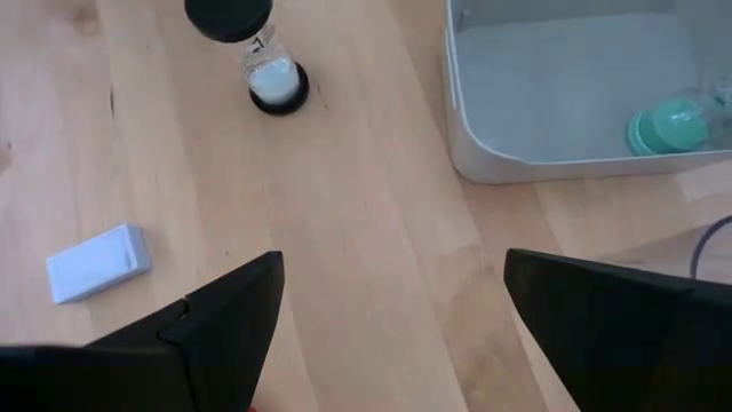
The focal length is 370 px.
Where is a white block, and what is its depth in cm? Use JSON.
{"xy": [97, 263], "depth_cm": 25.7}
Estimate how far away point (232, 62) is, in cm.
30.0
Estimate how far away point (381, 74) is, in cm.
28.8
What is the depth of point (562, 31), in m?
0.281
